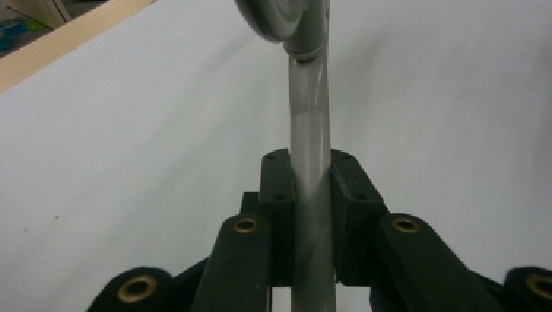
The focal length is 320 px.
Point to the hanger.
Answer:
(310, 159)

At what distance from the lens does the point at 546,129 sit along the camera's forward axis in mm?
278

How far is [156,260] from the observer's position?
0.219m

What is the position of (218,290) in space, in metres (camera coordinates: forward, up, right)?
(0.053, -0.023, -0.010)

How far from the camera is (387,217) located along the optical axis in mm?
73

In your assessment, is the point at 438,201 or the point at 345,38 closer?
the point at 438,201

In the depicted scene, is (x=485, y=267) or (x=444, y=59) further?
(x=444, y=59)

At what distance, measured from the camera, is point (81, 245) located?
0.744 ft

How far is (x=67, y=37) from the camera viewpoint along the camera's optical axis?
1.352 feet

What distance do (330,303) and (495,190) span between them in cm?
22.5

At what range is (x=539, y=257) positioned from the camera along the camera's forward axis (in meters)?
0.213

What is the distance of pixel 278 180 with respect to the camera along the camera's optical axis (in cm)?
9.0

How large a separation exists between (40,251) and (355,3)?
422 mm

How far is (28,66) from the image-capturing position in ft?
1.240

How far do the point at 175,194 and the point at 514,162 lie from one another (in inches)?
10.96

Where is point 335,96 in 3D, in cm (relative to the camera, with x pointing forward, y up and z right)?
(30.9, 5.8, 5.8)

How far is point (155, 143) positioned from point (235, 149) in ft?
0.236

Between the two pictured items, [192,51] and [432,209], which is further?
[192,51]
